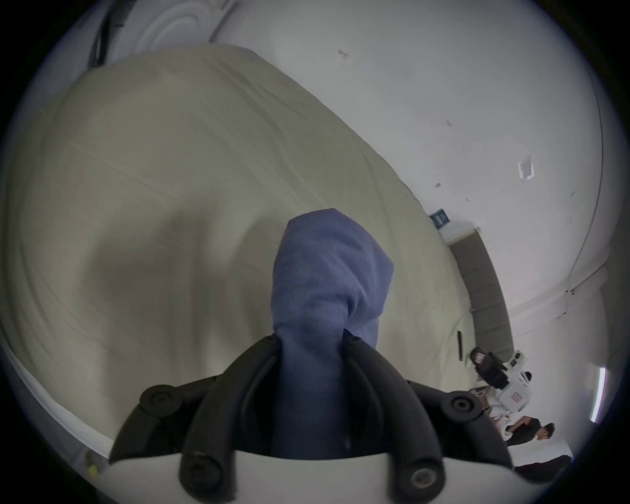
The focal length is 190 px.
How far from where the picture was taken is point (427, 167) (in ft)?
3.108

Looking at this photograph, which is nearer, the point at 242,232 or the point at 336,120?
the point at 242,232

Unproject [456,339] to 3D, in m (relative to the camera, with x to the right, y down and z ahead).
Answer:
(0.629, 0.387, 0.612)

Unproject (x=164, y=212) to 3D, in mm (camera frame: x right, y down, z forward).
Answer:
(-142, -38, 136)

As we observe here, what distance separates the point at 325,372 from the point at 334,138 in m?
0.578

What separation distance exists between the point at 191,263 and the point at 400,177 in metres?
1.212

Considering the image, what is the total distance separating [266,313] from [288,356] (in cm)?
9.9

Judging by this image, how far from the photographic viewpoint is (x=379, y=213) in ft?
1.478

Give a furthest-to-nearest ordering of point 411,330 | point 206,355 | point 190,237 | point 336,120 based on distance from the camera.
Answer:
point 336,120 → point 411,330 → point 190,237 → point 206,355

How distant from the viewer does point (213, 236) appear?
16.4 cm

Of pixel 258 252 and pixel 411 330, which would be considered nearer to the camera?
pixel 258 252

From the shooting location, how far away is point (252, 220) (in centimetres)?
20.1

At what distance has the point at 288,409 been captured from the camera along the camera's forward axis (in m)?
0.065

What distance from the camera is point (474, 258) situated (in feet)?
3.603

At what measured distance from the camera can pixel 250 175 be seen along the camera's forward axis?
0.221 m

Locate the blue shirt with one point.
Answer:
(324, 271)

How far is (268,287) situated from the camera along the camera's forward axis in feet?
0.602

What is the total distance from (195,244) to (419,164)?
1.215 metres
